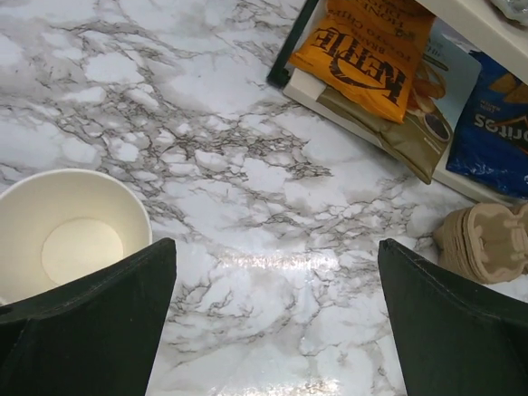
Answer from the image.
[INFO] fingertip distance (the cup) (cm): 26.5
